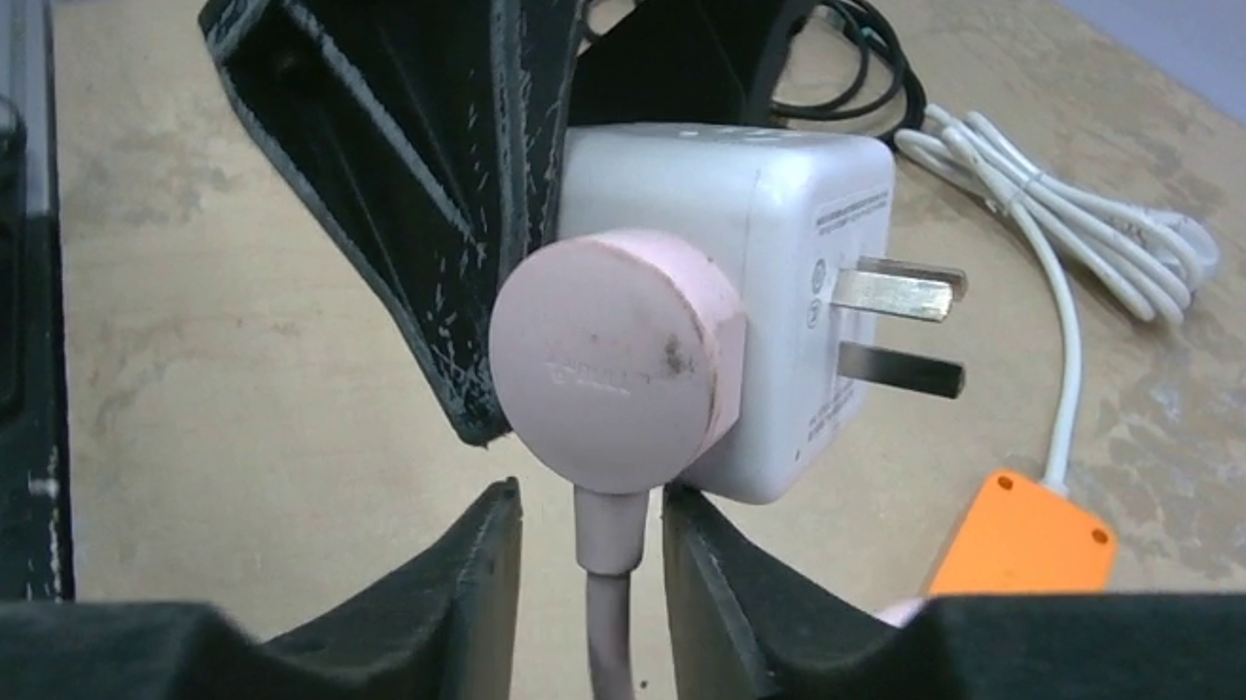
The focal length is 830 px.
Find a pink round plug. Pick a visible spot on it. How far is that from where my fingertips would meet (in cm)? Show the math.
Where the fingertips would meet: at (593, 480), depth ≈ 14.8 cm
Pink round plug: at (620, 313), depth ≈ 10.8 cm
Forward = object depth − fingertip depth = 10.8 − 14.8 = -4.0 cm
Right of the fingertips ≈ 0.4 cm
Down from the fingertips ≈ -2.9 cm
Total distance = √(forward² + right² + down²) = √((-4.0)² + 0.4² + (-2.9)²) = 5.0 cm
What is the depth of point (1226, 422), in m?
0.376
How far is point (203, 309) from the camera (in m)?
0.383
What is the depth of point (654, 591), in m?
0.308
